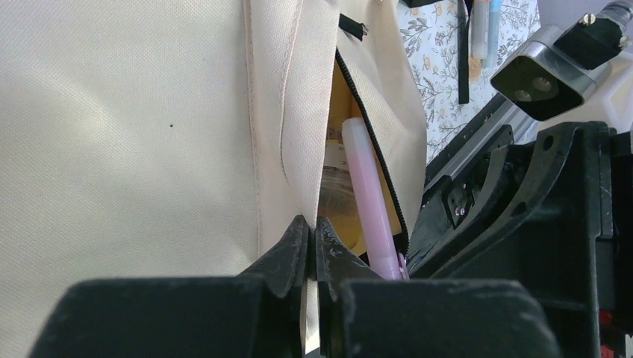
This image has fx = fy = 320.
- Is pixel x=260, y=55 further away from the camera than pixel x=431, y=89?
= No
- Depth check: is pixel x=470, y=93 in front of pixel x=554, y=68 from the camera's point of view?
= No
- Tell me how far into the scene pixel x=25, y=306 sits, measured from the camera. Use centimeters. Digits only.
= 19.0
- Of pixel x=6, y=203 and pixel x=251, y=177, which sits deeper in the scene?
= pixel x=251, y=177
